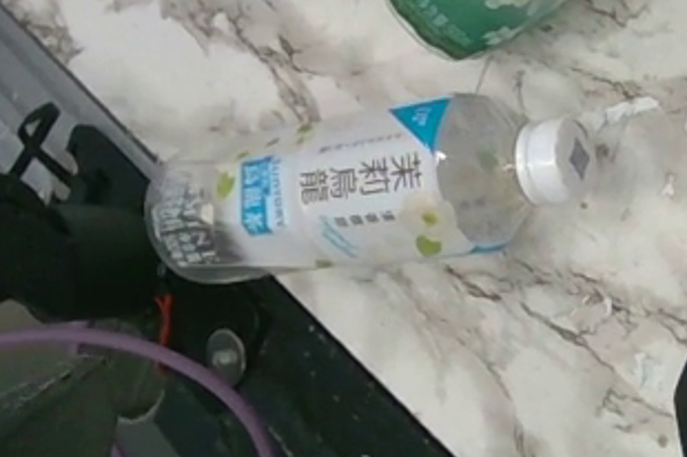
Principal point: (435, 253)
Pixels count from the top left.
**Question:** Suppose the camera sits at the origin with axes x forward, y left, z up. Where, in cm, is the white bottle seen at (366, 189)?
**Answer:** (35.7, 2.5, 2.3)

